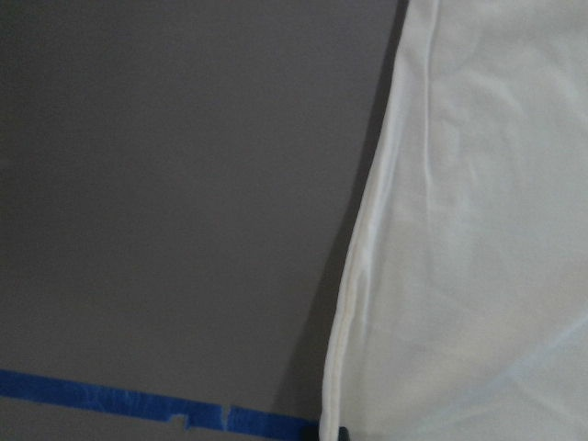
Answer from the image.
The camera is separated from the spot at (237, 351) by 16 cm.
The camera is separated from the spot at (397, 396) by 16 cm.
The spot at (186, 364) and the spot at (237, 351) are 2 cm apart.
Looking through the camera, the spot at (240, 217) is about 15 cm away.
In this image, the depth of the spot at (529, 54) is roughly 16 cm.
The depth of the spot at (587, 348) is 17 cm.
